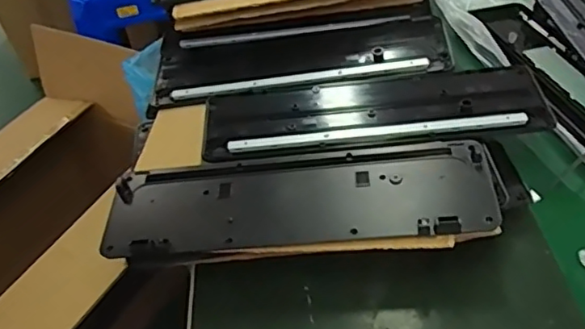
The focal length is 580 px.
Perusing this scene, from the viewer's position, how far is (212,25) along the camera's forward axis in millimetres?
746

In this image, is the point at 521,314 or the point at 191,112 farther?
the point at 191,112

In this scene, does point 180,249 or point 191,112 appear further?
point 191,112

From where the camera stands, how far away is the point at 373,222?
51.8 cm

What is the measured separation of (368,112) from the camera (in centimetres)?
61.9

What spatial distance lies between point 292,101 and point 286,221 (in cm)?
16.9

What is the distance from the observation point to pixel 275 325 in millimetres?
516

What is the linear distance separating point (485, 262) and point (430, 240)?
6.9cm

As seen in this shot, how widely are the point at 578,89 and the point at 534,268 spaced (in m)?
0.289

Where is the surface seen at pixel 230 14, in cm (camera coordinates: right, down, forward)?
(-7.9, -19.0, 74.0)

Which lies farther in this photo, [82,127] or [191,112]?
[82,127]

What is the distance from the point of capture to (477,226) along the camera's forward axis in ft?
1.632

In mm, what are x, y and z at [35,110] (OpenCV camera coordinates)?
(-581, -122, 1317)

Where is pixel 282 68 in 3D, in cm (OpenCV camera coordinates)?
(-1.2, -11.7, 70.3)

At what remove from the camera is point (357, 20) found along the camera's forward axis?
0.741 meters

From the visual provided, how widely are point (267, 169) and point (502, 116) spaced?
0.241m

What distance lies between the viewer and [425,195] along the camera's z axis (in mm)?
527

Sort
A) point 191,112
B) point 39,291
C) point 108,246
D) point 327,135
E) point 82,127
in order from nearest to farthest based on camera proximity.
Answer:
point 108,246 < point 327,135 < point 191,112 < point 39,291 < point 82,127

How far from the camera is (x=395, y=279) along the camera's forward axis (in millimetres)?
529

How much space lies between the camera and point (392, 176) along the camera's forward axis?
1.786ft

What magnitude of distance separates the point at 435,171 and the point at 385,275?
0.352 ft

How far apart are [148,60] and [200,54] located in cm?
17.3

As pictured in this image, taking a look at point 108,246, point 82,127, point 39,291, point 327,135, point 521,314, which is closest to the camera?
point 521,314
